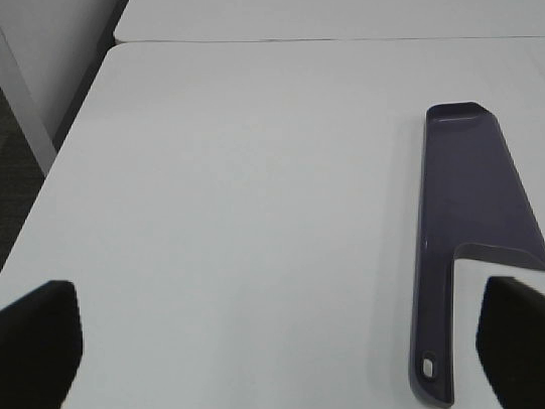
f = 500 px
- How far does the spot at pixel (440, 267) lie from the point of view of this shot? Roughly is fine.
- Around 41 cm.
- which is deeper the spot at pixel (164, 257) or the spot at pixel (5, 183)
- The spot at pixel (5, 183).
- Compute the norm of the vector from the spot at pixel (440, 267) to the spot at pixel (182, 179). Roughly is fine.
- Around 25 cm.
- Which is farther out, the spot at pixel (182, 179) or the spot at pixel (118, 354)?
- The spot at pixel (182, 179).
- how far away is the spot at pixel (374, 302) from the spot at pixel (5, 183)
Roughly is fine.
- Around 118 cm.
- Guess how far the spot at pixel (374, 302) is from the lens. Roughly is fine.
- Around 40 cm.
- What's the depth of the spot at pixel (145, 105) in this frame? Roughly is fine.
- Around 57 cm.
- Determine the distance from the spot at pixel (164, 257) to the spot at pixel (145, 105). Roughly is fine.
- Around 21 cm.
